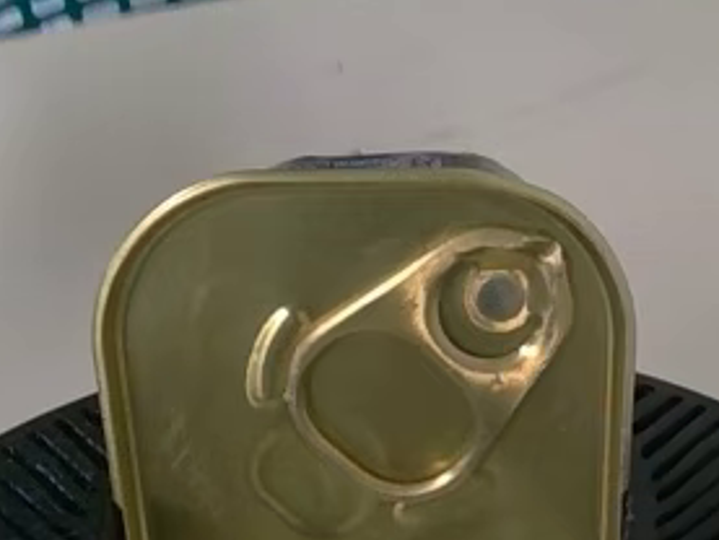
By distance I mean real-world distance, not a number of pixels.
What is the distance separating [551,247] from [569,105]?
335 millimetres

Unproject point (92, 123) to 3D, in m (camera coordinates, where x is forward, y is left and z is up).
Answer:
(0.444, 0.109, 0.059)

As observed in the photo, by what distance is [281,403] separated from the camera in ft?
0.319

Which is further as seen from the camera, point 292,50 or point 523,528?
point 292,50

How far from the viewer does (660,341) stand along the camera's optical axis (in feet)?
1.062

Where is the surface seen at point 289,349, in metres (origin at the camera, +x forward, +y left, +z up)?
(0.097, 0.006, -0.008)

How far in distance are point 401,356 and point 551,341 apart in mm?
14

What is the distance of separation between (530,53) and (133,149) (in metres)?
0.169

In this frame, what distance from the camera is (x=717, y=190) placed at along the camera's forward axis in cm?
36.9

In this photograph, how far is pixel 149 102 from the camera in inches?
17.69

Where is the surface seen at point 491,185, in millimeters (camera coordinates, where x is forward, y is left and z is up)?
(93, -12, 7)

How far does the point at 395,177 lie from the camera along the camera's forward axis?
9.4 centimetres

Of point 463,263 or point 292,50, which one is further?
point 292,50

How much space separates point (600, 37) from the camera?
444mm

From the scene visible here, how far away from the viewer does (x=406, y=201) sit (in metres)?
0.094

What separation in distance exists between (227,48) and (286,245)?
0.389 metres

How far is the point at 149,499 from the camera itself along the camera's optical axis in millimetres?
100

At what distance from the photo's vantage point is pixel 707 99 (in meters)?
0.407

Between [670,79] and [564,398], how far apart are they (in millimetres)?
354
